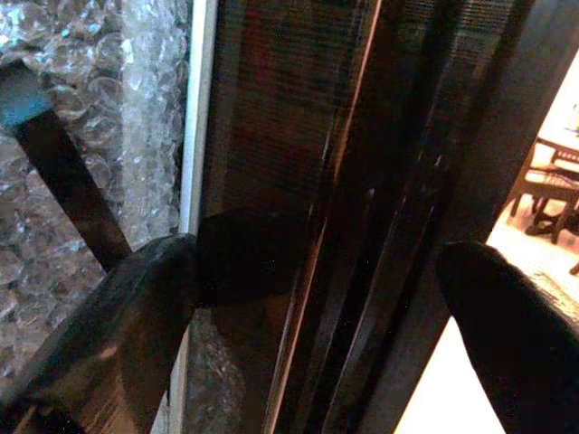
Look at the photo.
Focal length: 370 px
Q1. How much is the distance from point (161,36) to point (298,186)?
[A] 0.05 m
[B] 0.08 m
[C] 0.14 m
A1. [A] 0.05 m

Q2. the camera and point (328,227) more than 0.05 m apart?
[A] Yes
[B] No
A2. [A] Yes

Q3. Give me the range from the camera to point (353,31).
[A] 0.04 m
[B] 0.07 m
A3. [B] 0.07 m

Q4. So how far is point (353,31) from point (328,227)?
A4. 0.05 m

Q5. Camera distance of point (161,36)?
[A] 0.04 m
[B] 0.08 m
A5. [B] 0.08 m

